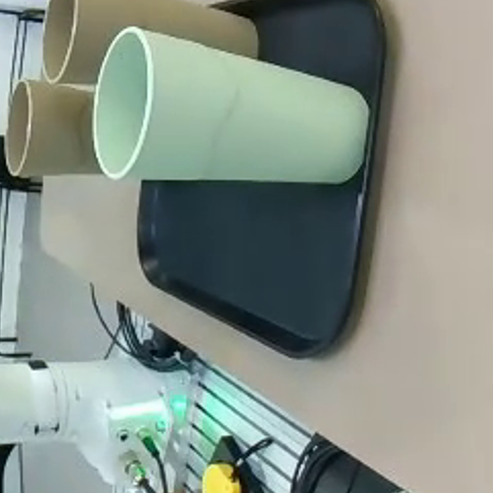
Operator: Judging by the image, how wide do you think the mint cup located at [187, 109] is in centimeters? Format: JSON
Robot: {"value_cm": 7.3}
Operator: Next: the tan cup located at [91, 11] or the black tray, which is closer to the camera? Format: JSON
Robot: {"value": "tan cup"}
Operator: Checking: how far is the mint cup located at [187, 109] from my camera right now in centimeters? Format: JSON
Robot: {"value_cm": 38.2}
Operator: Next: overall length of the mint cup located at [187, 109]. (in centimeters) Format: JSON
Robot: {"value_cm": 17.1}
